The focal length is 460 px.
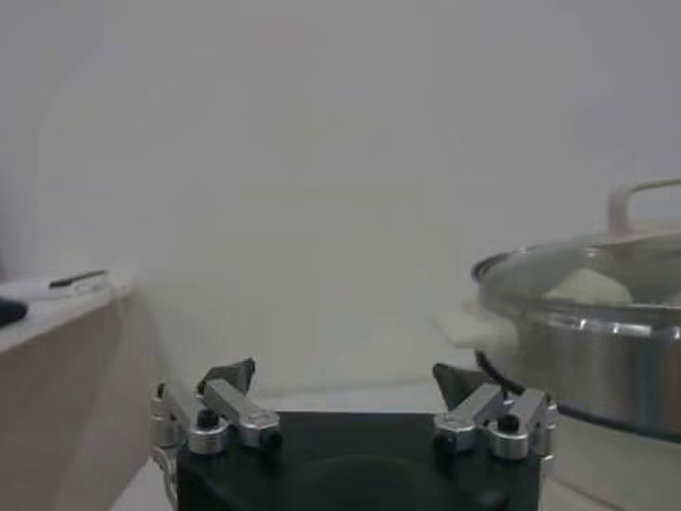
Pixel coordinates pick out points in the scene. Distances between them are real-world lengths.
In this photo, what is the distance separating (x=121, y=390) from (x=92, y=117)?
42.8 cm

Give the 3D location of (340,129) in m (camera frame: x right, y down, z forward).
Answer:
(0.000, -0.179, 0.654)

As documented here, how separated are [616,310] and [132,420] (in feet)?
2.372

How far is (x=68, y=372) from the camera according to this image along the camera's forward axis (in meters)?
0.724

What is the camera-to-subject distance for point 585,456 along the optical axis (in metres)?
0.287

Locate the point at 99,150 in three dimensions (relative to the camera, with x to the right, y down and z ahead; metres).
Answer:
(-0.363, -0.158, 0.674)

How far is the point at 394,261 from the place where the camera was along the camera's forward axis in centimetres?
67.5

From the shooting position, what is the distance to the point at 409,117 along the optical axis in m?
0.648

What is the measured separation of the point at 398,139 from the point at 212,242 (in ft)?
1.025

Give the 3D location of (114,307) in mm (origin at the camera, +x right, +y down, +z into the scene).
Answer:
(-353, 81, 700)

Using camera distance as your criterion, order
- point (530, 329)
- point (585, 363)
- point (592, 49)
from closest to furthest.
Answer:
point (585, 363) → point (530, 329) → point (592, 49)

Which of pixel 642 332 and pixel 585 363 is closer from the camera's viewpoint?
pixel 642 332

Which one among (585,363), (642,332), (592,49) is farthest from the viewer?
(592,49)

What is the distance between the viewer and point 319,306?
2.258 ft

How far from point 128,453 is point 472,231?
655mm

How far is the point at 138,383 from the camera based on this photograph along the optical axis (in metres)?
0.720

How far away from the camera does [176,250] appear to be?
2.256 ft

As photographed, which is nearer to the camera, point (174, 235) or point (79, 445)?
point (174, 235)

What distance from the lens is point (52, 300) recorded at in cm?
57.6

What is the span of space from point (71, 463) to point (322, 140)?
0.673 metres

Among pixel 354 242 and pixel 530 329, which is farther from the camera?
pixel 354 242

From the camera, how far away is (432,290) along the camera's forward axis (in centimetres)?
67.7

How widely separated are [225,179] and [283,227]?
4.35 inches
